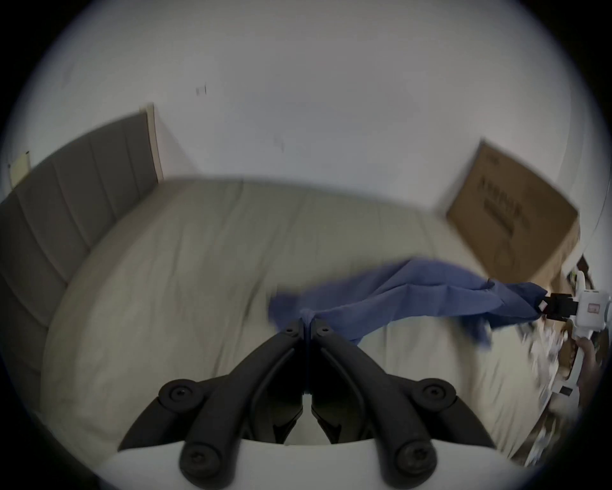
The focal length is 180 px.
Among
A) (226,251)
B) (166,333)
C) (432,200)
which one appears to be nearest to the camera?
(166,333)

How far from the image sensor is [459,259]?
0.512 metres

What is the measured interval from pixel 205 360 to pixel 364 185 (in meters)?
0.810

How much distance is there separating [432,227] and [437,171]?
11.66 inches

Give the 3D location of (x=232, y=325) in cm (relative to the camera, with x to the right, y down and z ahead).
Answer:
(-12.4, 13.3, 26.8)

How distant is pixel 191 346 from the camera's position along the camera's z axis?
22.5 centimetres

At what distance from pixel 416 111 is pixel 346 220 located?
0.550m

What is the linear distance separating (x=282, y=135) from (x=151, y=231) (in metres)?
0.560

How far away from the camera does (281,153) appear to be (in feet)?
2.170

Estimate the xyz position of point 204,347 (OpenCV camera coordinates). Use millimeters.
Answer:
(-161, 161, 230)

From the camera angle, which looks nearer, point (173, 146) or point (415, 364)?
point (415, 364)

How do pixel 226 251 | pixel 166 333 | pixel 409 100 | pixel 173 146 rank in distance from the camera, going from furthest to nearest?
pixel 173 146 > pixel 409 100 > pixel 226 251 > pixel 166 333

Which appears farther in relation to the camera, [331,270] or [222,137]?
[222,137]

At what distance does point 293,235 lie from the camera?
0.459 metres

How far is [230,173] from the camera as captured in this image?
2.327 feet

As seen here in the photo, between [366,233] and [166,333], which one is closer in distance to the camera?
[166,333]

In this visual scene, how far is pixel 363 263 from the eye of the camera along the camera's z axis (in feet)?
1.389

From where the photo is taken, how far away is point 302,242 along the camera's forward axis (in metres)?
0.444

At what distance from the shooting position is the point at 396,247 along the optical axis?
1.610ft

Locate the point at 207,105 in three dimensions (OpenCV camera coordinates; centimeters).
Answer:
(-38.2, -54.6, 49.5)

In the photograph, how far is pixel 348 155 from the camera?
0.660 m

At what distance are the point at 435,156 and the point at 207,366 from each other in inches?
40.35

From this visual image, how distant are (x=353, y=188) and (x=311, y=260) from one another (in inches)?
19.62
